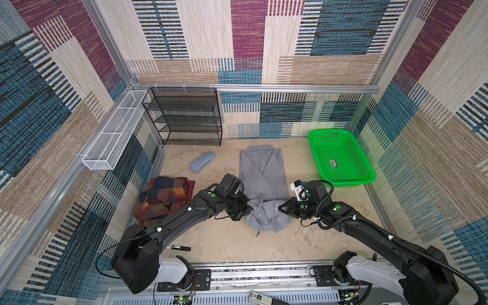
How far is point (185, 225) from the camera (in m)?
0.508
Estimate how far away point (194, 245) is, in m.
0.835
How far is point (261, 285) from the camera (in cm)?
74.3
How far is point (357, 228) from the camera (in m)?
0.533
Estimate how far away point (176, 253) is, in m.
0.815
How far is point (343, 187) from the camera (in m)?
1.004
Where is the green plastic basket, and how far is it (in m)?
(340, 162), 1.105 m
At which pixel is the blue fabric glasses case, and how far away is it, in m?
(207, 157), 1.115 m
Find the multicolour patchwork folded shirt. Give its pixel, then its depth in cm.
(148, 199), 91.9 cm
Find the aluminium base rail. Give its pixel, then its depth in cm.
(288, 282), 74.5 cm
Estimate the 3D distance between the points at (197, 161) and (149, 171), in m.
0.299
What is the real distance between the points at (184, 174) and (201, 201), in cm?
54.8
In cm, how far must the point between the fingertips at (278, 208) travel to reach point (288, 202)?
6.2
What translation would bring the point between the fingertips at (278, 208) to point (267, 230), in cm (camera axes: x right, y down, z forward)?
-4.9, 9.1, -0.3
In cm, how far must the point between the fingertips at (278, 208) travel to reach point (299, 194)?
11.5
